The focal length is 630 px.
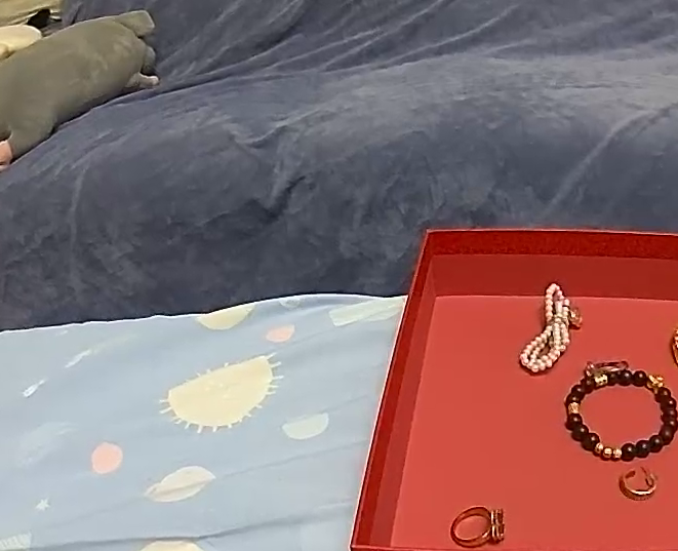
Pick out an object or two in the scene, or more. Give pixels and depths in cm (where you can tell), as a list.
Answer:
- dark bead bracelet (620, 407)
- blue-covered sofa (501, 67): 93.9 cm
- pink bead bracelet (548, 330)

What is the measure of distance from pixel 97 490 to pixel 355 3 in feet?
3.416

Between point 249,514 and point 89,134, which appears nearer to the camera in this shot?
point 249,514

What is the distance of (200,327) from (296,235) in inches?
17.73

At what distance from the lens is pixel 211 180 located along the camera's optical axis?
87.0 centimetres

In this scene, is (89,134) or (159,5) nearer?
(89,134)

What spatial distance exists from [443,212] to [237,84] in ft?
1.613

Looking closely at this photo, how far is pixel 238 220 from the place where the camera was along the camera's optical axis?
2.872 feet

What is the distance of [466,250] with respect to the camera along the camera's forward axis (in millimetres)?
398

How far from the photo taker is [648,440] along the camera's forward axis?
10.77 inches

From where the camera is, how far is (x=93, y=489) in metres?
0.312

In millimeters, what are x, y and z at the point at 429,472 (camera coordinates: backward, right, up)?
(-286, 42, -92)

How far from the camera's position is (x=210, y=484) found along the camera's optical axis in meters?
0.301

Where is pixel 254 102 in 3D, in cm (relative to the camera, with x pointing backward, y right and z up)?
(-97.6, -13.4, 27.7)

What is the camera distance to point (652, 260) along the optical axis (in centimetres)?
36.8

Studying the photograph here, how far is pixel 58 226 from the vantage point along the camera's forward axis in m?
0.936

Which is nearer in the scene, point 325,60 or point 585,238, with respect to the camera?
point 585,238

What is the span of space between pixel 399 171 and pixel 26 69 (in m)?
0.739
